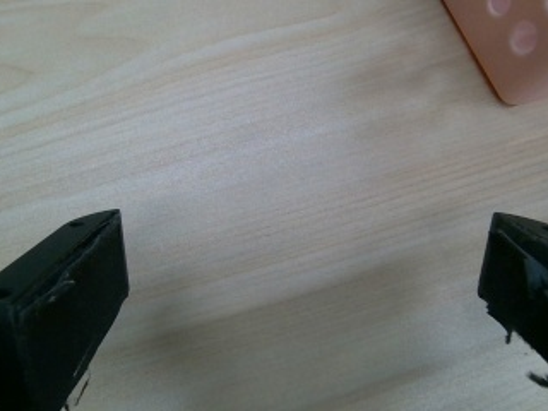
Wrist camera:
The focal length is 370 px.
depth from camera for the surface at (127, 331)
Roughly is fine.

around 11 cm

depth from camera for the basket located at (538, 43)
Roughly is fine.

around 11 cm

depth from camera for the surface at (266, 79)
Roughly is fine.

around 13 cm

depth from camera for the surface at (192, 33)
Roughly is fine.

around 14 cm

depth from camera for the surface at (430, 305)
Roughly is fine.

around 11 cm

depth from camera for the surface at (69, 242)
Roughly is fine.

around 7 cm

